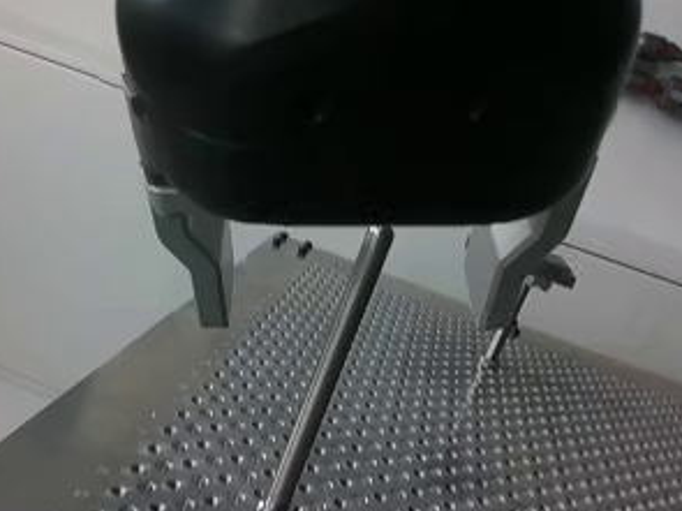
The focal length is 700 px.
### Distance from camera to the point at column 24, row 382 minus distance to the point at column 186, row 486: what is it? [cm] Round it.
113 cm

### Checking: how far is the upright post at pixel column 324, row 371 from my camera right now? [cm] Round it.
31 cm

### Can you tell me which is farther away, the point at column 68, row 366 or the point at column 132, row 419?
The point at column 68, row 366

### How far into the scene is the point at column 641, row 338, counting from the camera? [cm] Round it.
120 cm

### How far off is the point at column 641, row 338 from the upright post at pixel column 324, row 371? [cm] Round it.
103 cm

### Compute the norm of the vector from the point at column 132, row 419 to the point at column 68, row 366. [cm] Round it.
117 cm

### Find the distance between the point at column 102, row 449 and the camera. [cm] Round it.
34 cm

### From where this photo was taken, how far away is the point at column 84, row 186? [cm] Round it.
134 cm

